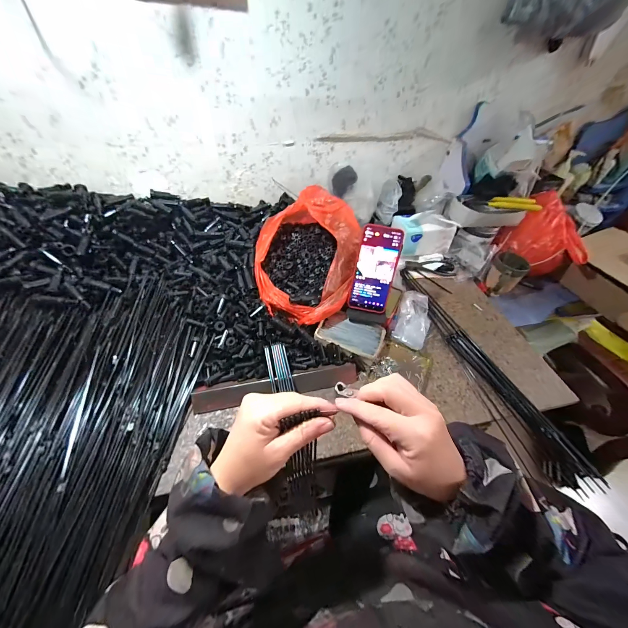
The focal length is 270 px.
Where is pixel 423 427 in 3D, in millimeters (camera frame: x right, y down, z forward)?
(88, 92, 215)

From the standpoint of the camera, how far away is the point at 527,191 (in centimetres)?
77.0

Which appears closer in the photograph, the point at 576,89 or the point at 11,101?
the point at 11,101

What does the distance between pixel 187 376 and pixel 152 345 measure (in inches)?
3.64

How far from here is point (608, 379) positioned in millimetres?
1041

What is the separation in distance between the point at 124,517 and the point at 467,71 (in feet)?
3.617

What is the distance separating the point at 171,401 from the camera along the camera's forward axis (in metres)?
0.438

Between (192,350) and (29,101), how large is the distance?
0.576 m

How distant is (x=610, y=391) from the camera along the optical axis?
3.481ft

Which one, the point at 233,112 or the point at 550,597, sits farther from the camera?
the point at 233,112

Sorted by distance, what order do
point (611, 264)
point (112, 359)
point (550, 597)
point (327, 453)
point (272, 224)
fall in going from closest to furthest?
point (550, 597) → point (327, 453) → point (112, 359) → point (272, 224) → point (611, 264)

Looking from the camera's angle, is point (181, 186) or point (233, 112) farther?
point (181, 186)

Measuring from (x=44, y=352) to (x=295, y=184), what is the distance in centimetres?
66.5

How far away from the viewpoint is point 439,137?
755 millimetres

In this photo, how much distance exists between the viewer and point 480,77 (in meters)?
0.672

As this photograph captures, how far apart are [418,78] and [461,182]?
11.10 inches

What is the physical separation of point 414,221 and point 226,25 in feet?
1.808

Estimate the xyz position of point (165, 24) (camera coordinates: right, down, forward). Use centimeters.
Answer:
(-26.9, -52.3, 48.3)

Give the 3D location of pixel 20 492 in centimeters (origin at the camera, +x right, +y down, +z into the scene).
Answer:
(-38.9, 23.7, 35.4)

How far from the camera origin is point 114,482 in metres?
0.372

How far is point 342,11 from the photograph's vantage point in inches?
20.43

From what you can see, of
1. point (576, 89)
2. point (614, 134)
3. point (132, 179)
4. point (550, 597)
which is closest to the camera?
point (550, 597)

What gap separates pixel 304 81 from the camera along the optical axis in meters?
0.586
